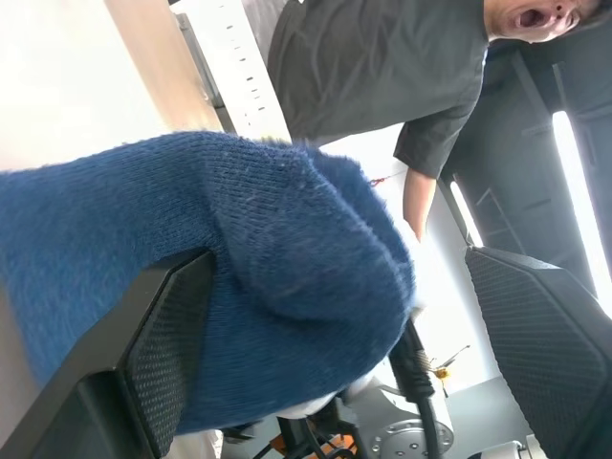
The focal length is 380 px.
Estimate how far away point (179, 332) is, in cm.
7.7
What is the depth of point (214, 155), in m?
0.092
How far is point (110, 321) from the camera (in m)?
0.065
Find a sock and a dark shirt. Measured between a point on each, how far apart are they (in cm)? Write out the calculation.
Sock: pixel (239, 288), depth ≈ 9.7 cm
Dark shirt: pixel (382, 67), depth ≈ 82.7 cm
Offset in the image plane ≈ 42.0 cm
Depth offset = 82.7 − 9.7 = 73.0 cm
Total distance = √(offset in the image plane² + depth offset²) = √(42.0² + 73.0²) = 84.2 cm
